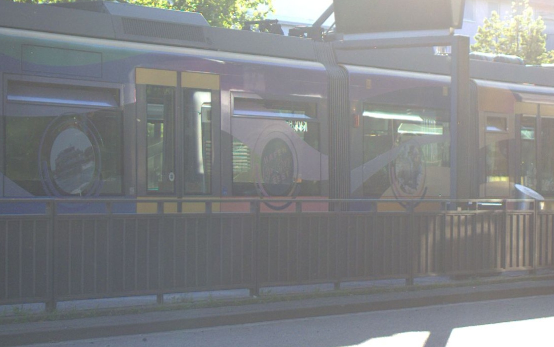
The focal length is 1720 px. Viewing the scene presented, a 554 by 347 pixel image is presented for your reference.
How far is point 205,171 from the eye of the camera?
20.4 metres

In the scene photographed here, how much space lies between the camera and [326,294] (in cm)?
1755

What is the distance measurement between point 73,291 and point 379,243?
185 inches

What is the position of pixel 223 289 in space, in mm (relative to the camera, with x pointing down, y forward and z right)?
(1082, 16115, -500)

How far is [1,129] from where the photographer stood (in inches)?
696

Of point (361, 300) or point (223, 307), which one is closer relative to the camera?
point (223, 307)

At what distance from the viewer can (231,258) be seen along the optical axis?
1622 cm

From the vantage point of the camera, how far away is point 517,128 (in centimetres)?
2606

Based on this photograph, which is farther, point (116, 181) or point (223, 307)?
point (116, 181)

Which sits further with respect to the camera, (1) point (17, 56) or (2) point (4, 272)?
(1) point (17, 56)

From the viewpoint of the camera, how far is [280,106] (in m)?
25.2

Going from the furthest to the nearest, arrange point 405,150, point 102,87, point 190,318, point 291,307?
point 405,150 > point 102,87 > point 291,307 > point 190,318

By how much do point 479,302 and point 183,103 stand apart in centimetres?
407

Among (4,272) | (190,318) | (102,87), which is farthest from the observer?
(102,87)

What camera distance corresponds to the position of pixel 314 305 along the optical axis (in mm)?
16749

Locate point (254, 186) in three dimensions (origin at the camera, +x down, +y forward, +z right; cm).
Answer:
(16, 2082, -27)

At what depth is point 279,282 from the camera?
16.9 metres

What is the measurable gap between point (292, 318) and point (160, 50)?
4612 mm

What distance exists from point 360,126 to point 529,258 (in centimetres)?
304

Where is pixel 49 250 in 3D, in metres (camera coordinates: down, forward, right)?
(0.64, 14.33, -1.90)

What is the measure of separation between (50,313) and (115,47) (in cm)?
498

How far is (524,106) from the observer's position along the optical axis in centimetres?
2632

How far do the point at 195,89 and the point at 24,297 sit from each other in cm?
624
